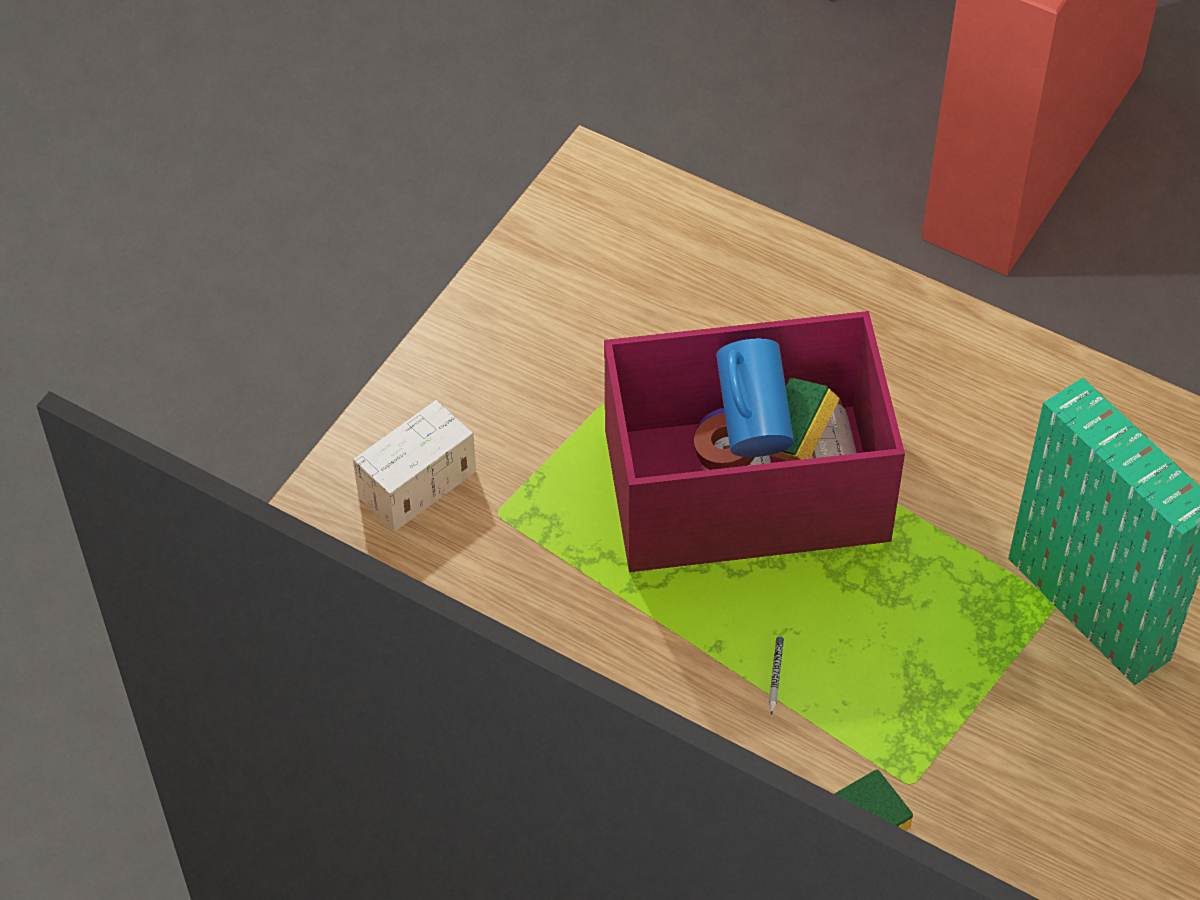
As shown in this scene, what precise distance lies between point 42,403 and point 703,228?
1.026 m

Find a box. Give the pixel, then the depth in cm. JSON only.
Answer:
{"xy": [415, 465], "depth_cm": 282.0}

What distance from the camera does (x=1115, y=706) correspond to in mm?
2717

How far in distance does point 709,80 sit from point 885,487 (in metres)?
1.908

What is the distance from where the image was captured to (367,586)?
7.425ft

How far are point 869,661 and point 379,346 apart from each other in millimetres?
1615

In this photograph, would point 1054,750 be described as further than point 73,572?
No

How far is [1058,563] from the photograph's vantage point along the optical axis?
273.7 cm

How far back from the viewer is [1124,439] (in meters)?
2.564

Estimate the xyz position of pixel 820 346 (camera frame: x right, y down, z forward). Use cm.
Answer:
(25.0, -11.7, 285.2)

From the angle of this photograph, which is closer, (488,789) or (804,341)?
(488,789)

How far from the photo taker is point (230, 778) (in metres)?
2.812

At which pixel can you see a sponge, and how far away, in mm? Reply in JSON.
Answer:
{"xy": [807, 416], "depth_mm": 2778}

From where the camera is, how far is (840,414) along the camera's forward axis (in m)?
2.857

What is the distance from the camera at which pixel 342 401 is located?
410.3 centimetres

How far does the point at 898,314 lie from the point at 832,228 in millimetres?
1294

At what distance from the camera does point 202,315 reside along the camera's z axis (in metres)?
4.212

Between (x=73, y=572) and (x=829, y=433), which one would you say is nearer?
(x=829, y=433)

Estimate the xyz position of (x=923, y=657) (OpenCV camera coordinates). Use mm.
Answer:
(354, 227, 2755)
